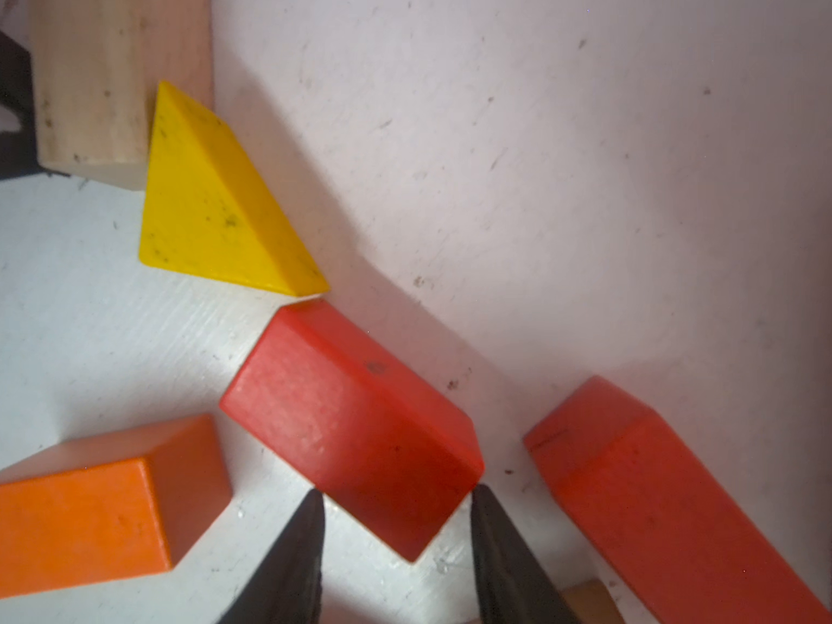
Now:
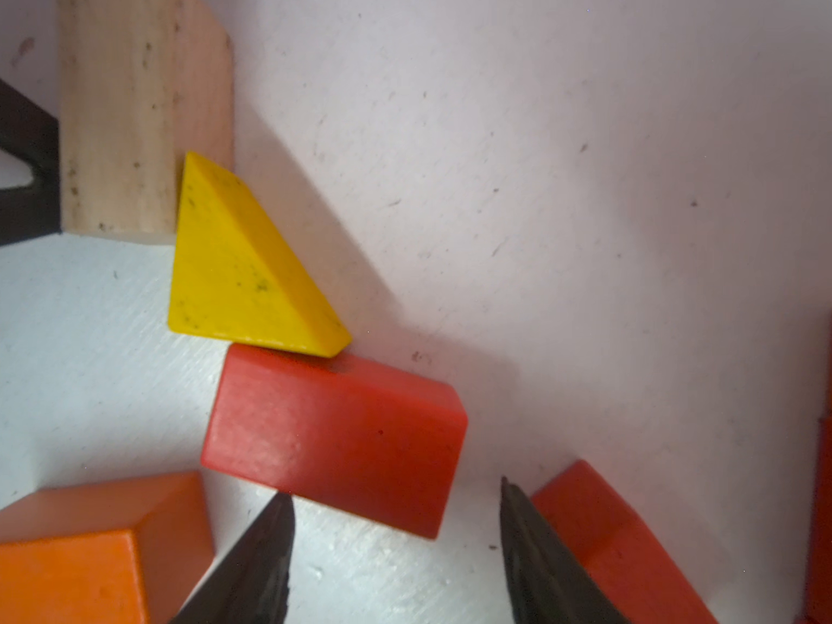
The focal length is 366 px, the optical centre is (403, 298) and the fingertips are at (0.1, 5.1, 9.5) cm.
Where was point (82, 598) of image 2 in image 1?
[102, 526]
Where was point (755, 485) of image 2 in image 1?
[787, 390]
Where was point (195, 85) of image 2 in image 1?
[165, 13]
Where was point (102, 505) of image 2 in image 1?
[118, 444]
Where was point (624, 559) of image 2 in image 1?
[641, 455]
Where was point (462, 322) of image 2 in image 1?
[464, 242]
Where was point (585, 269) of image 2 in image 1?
[590, 174]
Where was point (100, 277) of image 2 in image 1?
[101, 229]
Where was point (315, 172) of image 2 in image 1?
[301, 100]
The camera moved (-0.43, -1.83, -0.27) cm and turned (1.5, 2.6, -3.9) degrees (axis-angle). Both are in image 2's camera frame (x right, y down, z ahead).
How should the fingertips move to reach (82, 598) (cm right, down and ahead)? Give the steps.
In image 1: (102, 526)
Lens distortion: small
Corrected for the turn = (102, 526) rotated by (-1.5, -2.6, 3.9) degrees = (51, 526)
Parallax in y = 526 - 598 = -72 px
Pixels from centre = 526 - 298 = 228 px
Depth = (focal length × move down - pixels from centre × move ahead) / parallax = (366 × (-1.83) - 228 × (-0.27)) / (-72) = (-669.78 - (-61.56)) / (-72) = -608.22 / (-72) = 8.4 cm
Right of the camera ≈ -7.4 cm
Down from the camera ≈ 6.5 cm
Offset = (right, down, depth) - fingertips = (-7.4, 6.5, 8.4) - (0.1, 5.1, 9.5) = (-7.5, 1.4, -1.1) cm
Would the fingertips close on that exact spot? no
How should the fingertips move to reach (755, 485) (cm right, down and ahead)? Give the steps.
In image 1: (787, 390)
Lens distortion: small, but non-square pixels can throw off triangulation
Estimated depth ≈ 11.1 cm
Right of the camera ≈ 10.7 cm
Down from the camera ≈ 5.3 cm
Offset = (right, down, depth) - fingertips = (10.7, 5.3, 11.1) - (0.1, 5.1, 9.5) = (10.6, 0.2, 1.6) cm
Would the fingertips close on that exact spot? no
